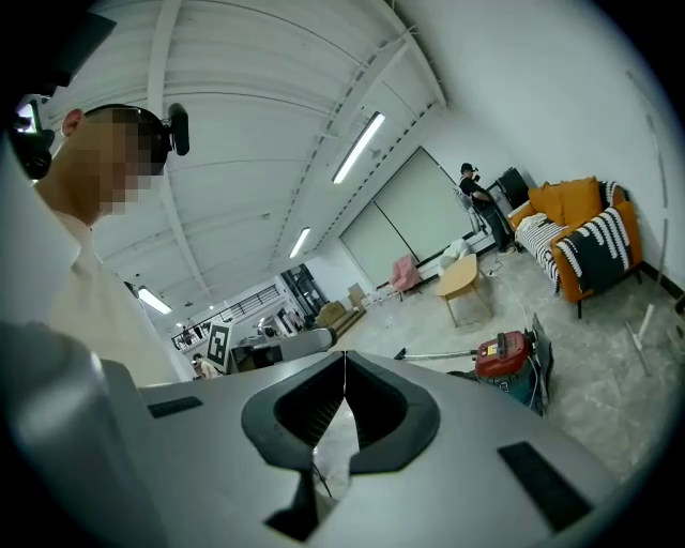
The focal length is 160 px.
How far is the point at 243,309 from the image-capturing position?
16.892 ft

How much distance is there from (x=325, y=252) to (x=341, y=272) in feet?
3.07

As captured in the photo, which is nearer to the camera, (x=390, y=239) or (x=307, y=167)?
(x=307, y=167)

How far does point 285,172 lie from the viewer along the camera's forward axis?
2027 mm

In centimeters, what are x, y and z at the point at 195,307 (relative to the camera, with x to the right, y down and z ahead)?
(-319.7, 72.2, 273.3)

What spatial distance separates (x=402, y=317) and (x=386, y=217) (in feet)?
8.30

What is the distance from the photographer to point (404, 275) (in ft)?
12.14

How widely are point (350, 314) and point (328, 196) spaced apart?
149.01 inches

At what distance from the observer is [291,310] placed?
5.53 meters

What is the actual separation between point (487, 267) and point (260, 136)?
361.4 centimetres

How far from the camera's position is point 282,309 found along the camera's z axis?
557.3 centimetres

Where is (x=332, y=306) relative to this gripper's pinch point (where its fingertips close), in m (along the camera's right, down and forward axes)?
(-0.414, 1.168, 5.905)

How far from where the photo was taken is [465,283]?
1.38 metres

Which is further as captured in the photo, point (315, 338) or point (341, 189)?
point (341, 189)

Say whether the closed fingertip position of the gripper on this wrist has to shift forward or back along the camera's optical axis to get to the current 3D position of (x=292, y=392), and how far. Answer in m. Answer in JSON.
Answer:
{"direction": "back", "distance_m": 0.048}

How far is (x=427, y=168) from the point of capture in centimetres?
287.1

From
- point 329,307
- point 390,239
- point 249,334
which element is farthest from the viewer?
point 329,307

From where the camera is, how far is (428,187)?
10.015 feet

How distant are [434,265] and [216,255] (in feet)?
14.91

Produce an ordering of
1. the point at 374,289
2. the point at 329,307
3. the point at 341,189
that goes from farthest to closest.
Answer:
the point at 329,307
the point at 374,289
the point at 341,189

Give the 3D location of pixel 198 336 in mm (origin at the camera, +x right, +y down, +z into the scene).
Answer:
(-5864, 2524, 5003)

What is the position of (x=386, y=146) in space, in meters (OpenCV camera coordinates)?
(0.898, -2.658, 2.776)

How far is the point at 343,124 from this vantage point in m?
1.57

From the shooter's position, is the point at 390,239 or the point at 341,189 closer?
the point at 341,189

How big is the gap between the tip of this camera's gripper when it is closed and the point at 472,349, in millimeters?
1643

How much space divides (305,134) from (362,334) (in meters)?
3.73

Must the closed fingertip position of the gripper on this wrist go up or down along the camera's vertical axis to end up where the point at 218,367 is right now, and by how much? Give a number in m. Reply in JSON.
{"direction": "down", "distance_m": 0.070}
